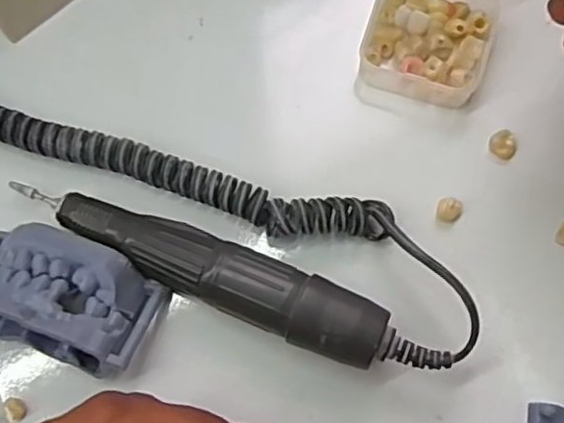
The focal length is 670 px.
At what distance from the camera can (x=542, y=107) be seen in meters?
0.31

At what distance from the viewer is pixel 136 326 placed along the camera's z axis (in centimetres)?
27.2

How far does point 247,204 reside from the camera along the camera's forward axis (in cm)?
28.7

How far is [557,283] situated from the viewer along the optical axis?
0.948 feet

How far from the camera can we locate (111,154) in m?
0.29

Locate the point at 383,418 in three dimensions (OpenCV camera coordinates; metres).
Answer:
(0.042, 0.086, 0.275)

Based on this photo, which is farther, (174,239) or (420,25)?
(420,25)

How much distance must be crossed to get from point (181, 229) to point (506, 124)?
0.15m

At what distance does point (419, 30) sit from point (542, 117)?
2.75 inches

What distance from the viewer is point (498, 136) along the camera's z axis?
30.1cm

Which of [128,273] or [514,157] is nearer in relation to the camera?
[128,273]

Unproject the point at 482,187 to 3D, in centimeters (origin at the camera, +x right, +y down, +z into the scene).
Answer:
(9.1, -1.1, 30.2)

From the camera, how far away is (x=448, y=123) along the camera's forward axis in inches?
12.22

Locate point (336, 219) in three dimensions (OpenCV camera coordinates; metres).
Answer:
(0.023, 0.004, 0.283)

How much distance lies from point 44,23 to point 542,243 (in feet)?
0.83

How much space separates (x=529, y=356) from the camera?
0.28 meters

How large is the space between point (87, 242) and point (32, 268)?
24 mm

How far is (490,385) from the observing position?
0.28 metres

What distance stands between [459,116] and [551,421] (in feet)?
0.45

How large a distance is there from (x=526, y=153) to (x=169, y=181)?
0.16 meters

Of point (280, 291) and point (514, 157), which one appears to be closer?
point (280, 291)
